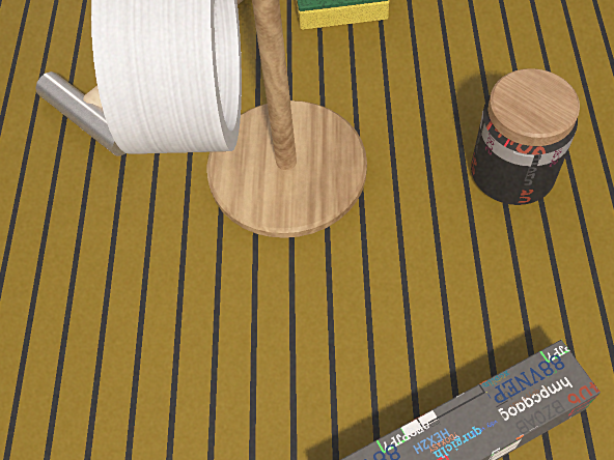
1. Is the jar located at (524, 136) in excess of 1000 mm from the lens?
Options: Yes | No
No
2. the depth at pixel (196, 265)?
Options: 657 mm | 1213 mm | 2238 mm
657 mm
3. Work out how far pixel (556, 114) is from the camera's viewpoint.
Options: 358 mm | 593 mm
593 mm
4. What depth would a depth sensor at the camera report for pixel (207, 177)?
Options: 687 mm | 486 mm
687 mm
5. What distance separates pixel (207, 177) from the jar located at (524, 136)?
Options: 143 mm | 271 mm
271 mm
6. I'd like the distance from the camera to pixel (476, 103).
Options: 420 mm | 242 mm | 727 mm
727 mm
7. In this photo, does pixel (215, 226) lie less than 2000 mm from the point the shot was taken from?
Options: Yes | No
Yes
